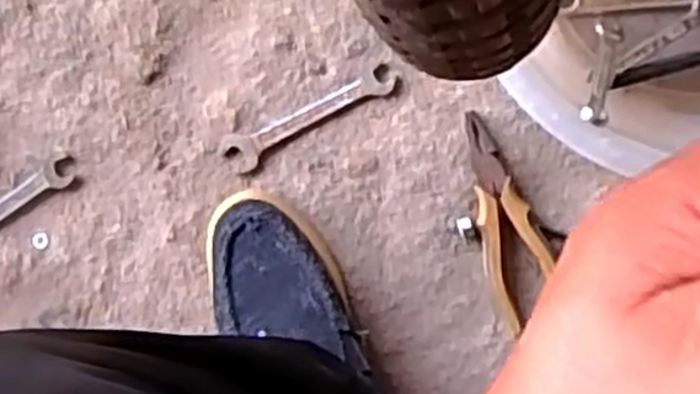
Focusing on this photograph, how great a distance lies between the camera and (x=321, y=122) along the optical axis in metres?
0.726

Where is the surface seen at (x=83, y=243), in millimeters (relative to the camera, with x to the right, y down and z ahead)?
(-223, 38, 753)

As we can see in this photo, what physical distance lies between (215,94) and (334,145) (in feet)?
0.347

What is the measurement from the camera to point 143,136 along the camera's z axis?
2.435ft

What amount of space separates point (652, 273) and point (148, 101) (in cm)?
59.1

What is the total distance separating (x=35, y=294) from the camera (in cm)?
76.3

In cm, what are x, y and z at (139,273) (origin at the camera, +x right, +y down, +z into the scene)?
(-17.4, 6.3, 74.9)

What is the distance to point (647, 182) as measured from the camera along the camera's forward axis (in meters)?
0.214

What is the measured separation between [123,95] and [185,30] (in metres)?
0.075

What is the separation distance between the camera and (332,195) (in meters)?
0.733

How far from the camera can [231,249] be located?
2.306ft

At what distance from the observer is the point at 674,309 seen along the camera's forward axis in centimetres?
19.2

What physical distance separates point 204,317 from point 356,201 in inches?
6.14

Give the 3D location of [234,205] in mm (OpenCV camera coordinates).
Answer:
(-90, 6, 704)

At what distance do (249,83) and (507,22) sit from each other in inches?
20.51

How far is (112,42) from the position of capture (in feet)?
2.394

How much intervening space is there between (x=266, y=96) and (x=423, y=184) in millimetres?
144

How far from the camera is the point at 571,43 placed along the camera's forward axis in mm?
691
